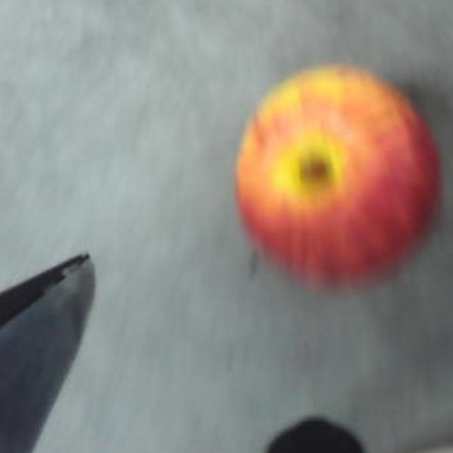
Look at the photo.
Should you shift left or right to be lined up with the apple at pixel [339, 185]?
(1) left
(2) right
2
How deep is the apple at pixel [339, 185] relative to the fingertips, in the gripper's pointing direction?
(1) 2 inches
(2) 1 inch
1
